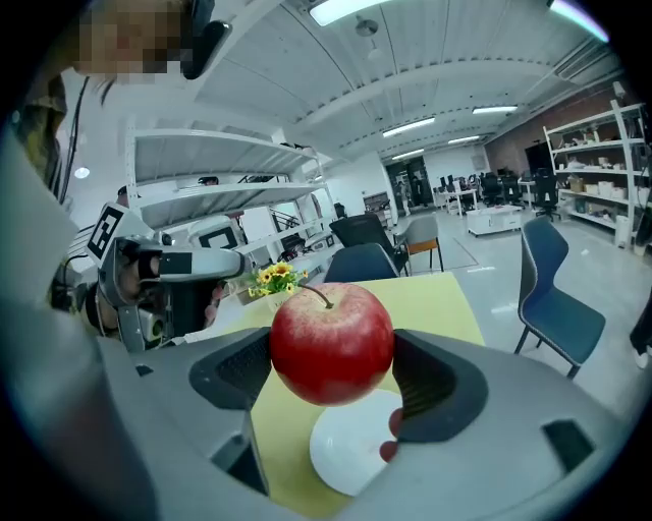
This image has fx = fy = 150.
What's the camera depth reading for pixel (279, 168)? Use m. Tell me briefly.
Close to 1.88 meters.
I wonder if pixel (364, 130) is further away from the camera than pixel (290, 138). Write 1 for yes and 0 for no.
1
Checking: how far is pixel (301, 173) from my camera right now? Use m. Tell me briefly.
Looks like 2.27 meters.
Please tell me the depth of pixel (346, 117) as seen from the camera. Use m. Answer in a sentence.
I'd say 2.55 meters.
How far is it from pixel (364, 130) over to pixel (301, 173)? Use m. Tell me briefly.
About 2.56 meters, straight-line.
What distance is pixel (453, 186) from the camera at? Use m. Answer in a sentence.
That's 3.39 meters.
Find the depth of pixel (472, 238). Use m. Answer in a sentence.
Its depth is about 2.20 meters.
